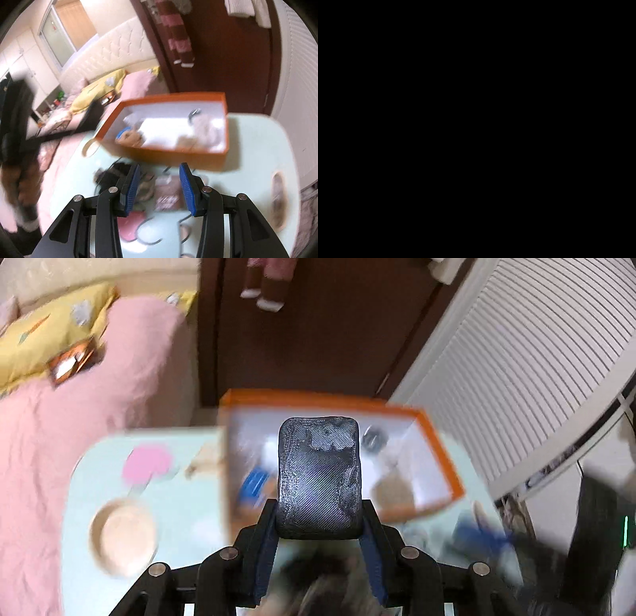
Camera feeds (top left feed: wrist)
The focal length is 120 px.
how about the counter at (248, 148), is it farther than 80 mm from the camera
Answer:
yes
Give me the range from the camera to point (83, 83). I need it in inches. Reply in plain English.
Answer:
The camera sees point (83, 83) at a depth of 43.1 in.
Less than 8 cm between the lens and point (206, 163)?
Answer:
no
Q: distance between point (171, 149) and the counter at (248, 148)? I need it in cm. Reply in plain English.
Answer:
The direct distance between point (171, 149) and the counter at (248, 148) works out to 13.9 cm.
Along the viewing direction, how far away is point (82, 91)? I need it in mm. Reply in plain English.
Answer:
In this image, the depth of point (82, 91) is roughly 939 mm.
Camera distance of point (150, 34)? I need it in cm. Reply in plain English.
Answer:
The z-distance from the camera to point (150, 34) is 54.8 cm.
